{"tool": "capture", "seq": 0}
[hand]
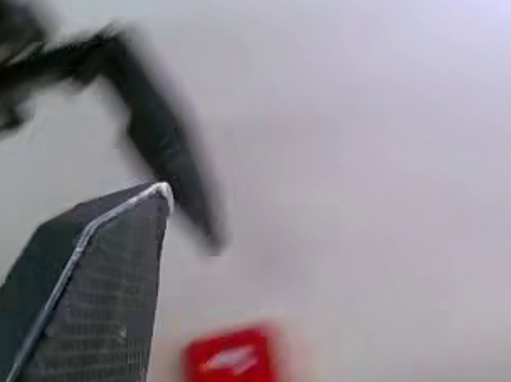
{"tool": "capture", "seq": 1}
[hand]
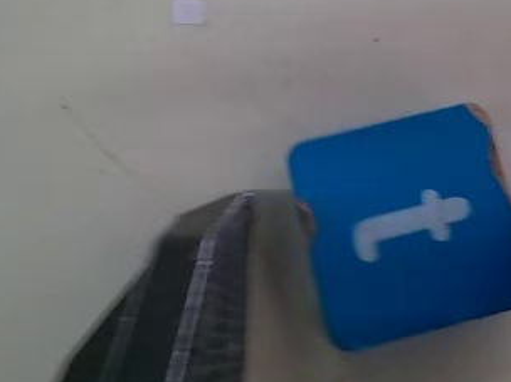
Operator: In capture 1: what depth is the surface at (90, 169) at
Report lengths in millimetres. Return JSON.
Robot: {"result_mm": 109}
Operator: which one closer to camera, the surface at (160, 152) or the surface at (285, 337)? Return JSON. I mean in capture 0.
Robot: {"result": "surface at (160, 152)"}
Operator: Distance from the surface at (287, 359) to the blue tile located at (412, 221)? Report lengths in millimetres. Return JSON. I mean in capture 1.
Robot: {"result_mm": 29}
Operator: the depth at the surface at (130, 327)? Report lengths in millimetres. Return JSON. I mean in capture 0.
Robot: {"result_mm": 85}
